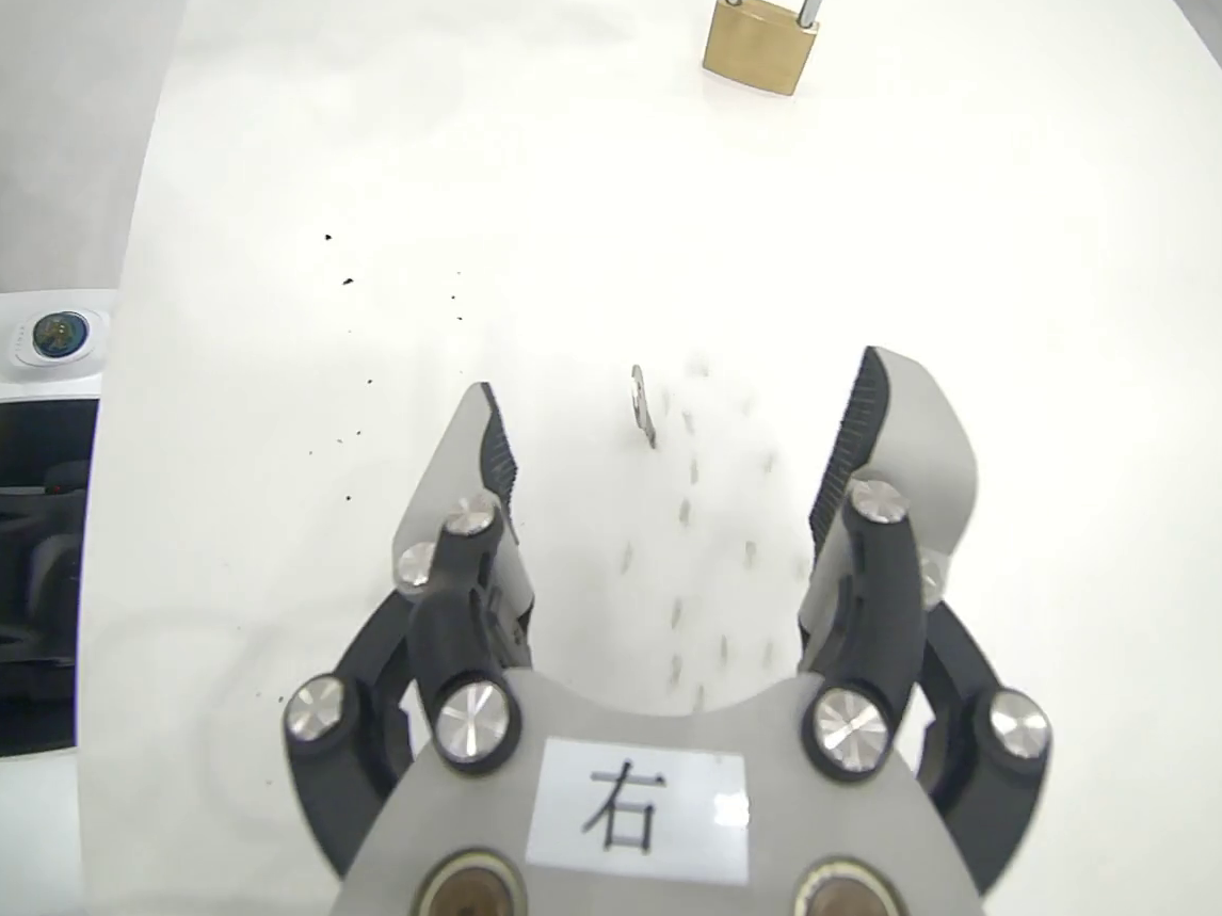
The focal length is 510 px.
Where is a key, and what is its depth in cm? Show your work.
Position in the image: (642, 406)
Opposite edges: (632, 366), (648, 442)
Apparent span = √((648 - 632)² + (442 - 366)²) = 78 px
Real span ≈ 2.7 cm
Depth = focal length × real span / apparent span = 510 × 2.7 / 78 = 17.7 cm
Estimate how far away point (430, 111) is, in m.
0.213
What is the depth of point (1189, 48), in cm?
29.4
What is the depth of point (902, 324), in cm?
19.8
